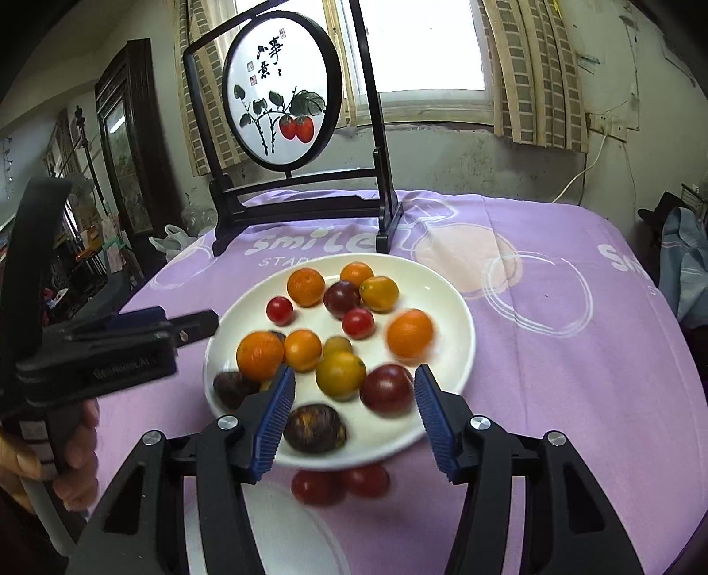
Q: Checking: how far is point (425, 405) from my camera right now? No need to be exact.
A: 10 centimetres
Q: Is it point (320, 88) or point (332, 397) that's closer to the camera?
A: point (332, 397)
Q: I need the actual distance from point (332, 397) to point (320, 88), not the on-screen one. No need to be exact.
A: 37 centimetres
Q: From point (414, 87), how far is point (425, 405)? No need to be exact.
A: 110 centimetres
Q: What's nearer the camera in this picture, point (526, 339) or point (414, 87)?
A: point (526, 339)
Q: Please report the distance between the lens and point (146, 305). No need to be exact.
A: 39 centimetres
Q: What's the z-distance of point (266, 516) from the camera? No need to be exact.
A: 15 centimetres
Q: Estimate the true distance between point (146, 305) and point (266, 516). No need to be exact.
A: 42 centimetres
